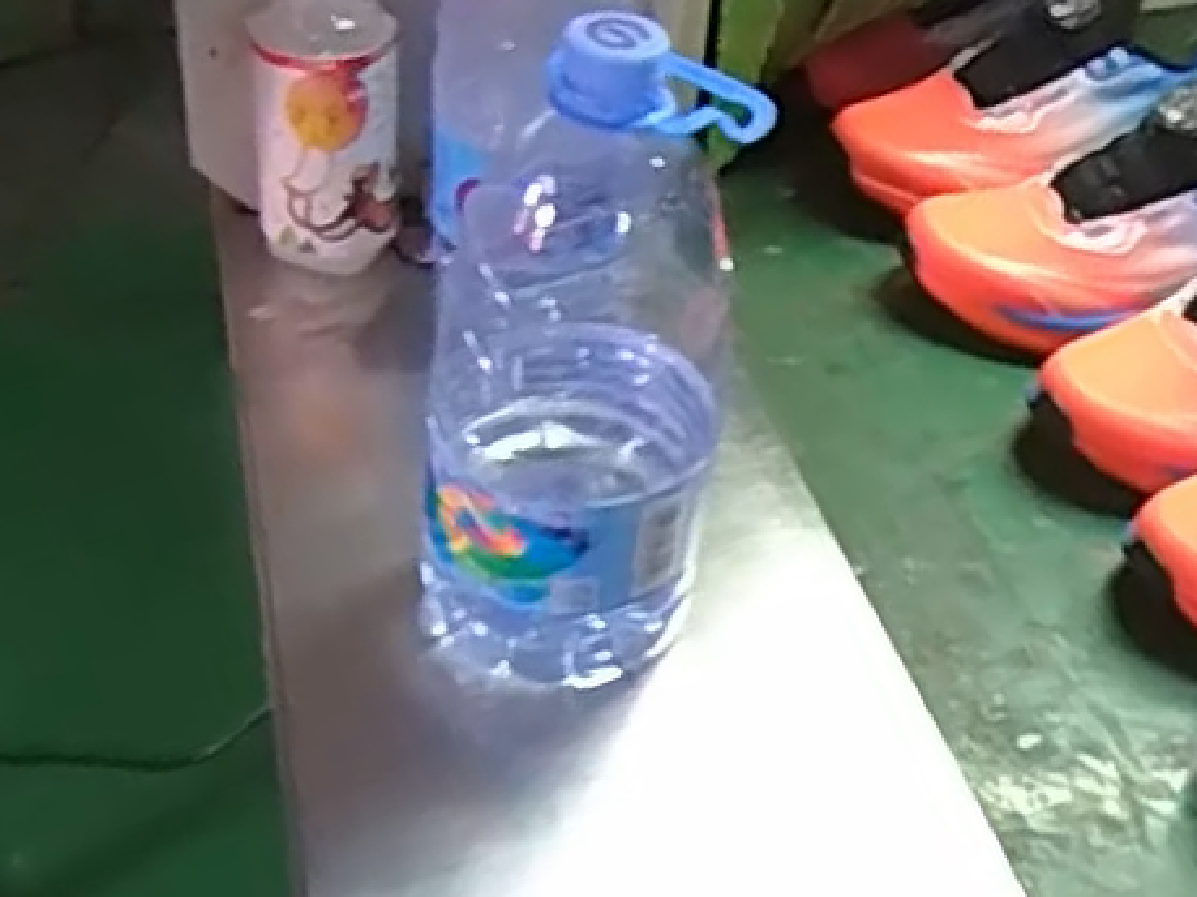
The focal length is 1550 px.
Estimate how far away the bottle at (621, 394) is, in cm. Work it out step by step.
Opposite edges: (634, 11), (514, 687)
Actual size ~ 23.9 cm
Size in pixels = sqrt((634 - 514)**2 + (687 - 11)**2) = 687 px
Distance from the camera = focal length * actual size / size in pixels = 1550 * 23.9 / 687 = 53.9 cm
